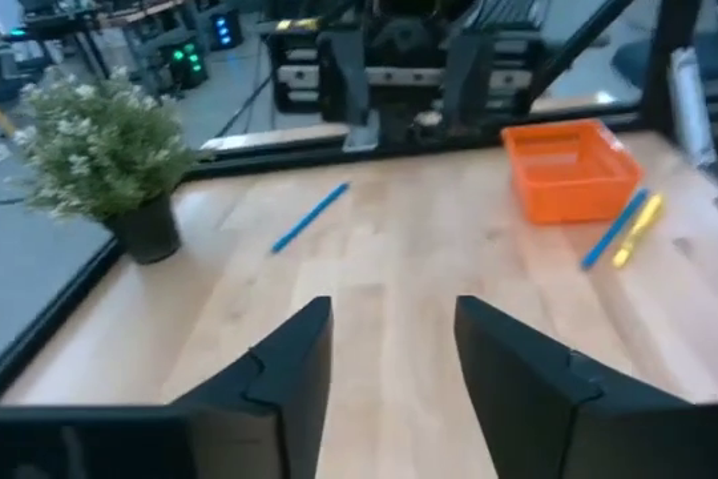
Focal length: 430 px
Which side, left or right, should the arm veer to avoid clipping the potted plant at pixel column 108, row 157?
right
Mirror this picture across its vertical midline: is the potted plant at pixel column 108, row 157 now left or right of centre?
right
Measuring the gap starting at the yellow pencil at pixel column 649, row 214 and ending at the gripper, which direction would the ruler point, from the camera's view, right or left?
left
